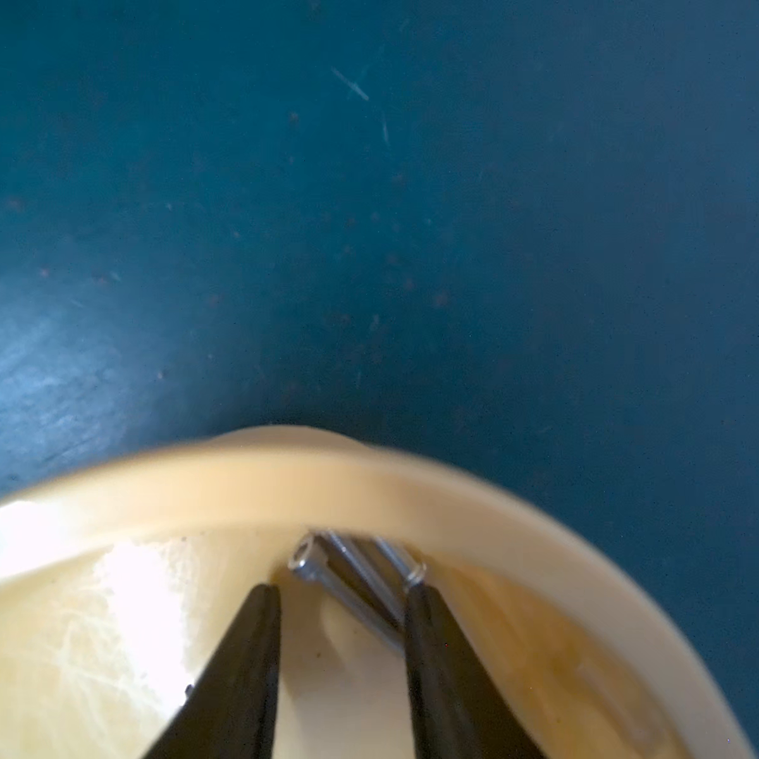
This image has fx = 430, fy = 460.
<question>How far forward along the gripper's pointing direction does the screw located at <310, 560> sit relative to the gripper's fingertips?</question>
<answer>0.7 cm</answer>
